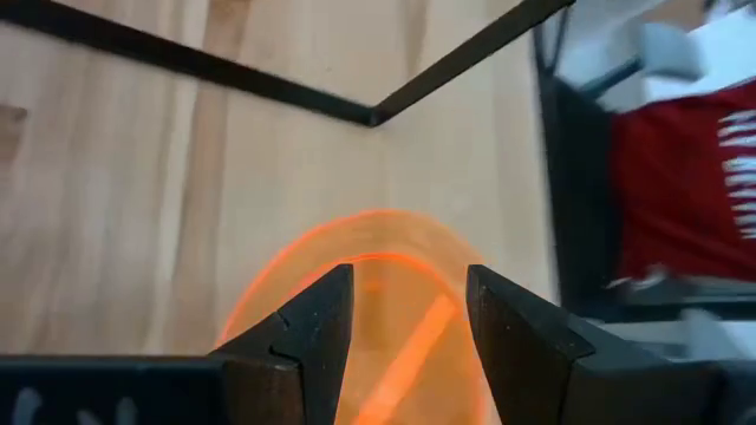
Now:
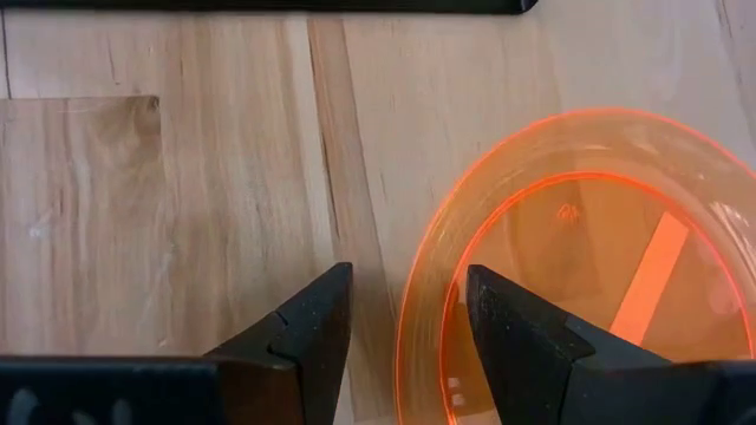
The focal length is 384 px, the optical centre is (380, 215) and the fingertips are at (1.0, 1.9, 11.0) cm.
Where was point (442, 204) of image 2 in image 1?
[276, 258]
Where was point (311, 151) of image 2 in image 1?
[171, 196]
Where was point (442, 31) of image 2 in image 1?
[311, 125]
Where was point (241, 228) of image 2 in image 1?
[84, 249]
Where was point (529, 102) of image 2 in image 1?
[363, 194]
